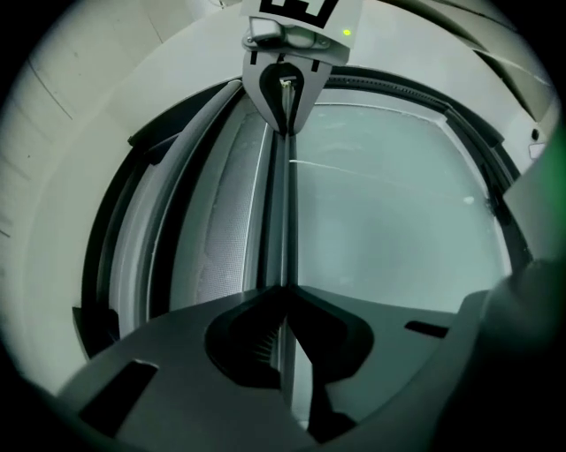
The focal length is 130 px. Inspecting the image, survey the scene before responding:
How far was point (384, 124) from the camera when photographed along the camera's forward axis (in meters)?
0.255

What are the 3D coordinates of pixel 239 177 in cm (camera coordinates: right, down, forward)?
(-8.4, -9.0, 23.8)

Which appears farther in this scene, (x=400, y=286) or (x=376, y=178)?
(x=376, y=178)

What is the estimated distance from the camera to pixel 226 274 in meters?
0.177

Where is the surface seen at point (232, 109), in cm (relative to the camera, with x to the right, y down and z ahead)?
(-10.7, -24.0, 21.8)

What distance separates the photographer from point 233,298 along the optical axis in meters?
0.070

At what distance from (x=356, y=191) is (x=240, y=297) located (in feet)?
0.706

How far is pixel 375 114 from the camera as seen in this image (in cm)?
27.7

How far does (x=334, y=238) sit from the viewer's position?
0.580 feet

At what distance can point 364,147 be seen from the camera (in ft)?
0.755

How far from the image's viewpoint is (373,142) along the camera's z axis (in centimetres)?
23.3

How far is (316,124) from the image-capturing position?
279 millimetres

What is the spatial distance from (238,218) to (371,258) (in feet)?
0.679

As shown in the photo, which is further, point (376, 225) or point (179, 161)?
point (376, 225)

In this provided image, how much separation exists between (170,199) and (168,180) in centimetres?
2.4

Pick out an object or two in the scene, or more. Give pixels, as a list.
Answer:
- window screen (233,221)

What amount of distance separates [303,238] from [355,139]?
24.8 cm

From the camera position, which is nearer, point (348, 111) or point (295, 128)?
point (295, 128)
